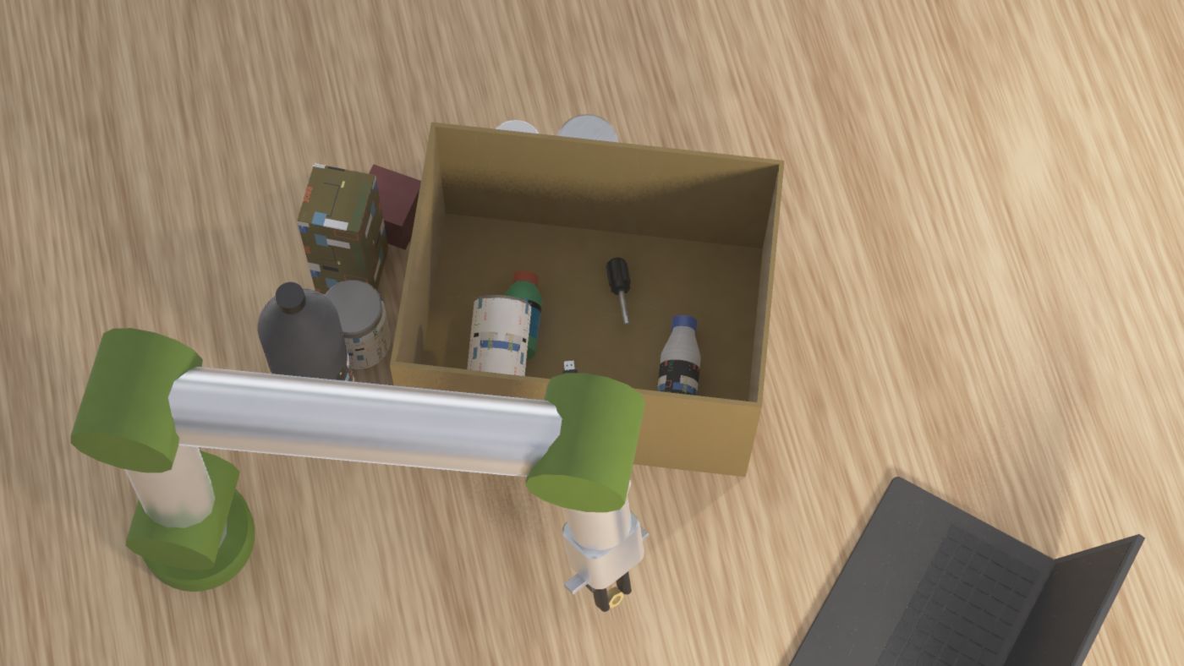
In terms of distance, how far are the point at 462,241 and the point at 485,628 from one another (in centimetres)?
48.4

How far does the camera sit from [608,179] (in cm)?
242.3

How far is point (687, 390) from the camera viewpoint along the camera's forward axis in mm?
2418

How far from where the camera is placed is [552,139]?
2.352m

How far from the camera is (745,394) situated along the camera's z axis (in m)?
2.464

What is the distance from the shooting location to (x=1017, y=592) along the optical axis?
7.748ft

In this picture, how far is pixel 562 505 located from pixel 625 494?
0.079 metres

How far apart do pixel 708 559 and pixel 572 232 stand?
44.2cm

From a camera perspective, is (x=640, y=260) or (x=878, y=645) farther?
(x=640, y=260)

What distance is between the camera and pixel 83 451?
6.544 ft

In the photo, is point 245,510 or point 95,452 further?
point 245,510

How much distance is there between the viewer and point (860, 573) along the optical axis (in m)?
2.369

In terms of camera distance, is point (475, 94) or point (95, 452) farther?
point (475, 94)

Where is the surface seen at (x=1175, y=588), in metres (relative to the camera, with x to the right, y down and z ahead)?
(0.663, 0.291, 2.378)

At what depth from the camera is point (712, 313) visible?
2.505 metres

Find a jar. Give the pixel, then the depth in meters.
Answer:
(361,322), 2.385 meters

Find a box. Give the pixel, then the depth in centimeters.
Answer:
[342,227], 233.4 centimeters

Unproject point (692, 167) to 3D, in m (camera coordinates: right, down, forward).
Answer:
(0.114, -0.188, 2.373)

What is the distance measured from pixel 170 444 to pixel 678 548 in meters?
0.669
